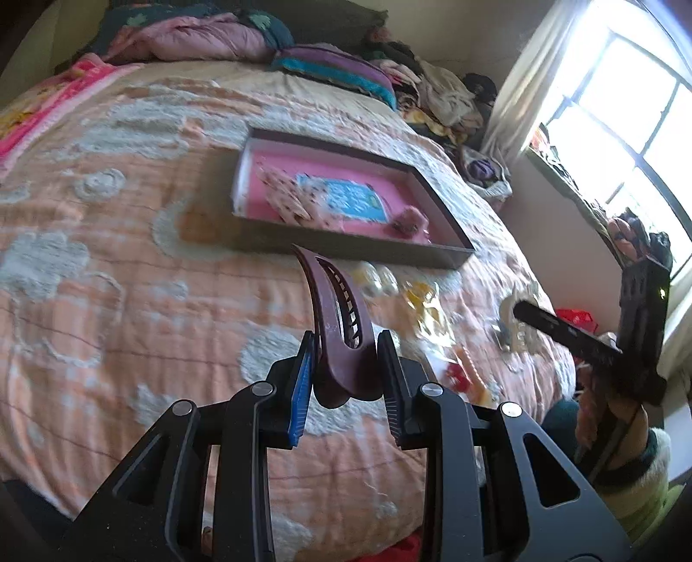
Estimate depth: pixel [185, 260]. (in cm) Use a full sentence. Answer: The depth of pixel [185, 260] is 20.4 centimetres.
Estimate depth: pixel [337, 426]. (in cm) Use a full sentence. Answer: The depth of pixel [337, 426] is 17.5 centimetres.
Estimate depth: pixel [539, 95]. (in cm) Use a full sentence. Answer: The depth of pixel [539, 95] is 111.9 centimetres.
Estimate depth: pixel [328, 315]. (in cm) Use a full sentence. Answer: The depth of pixel [328, 315] is 11.1 centimetres.
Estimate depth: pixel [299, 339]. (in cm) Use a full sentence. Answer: The depth of pixel [299, 339] is 20.5 centimetres.
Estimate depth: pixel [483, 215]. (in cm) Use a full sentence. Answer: The depth of pixel [483, 215] is 55.5 centimetres.
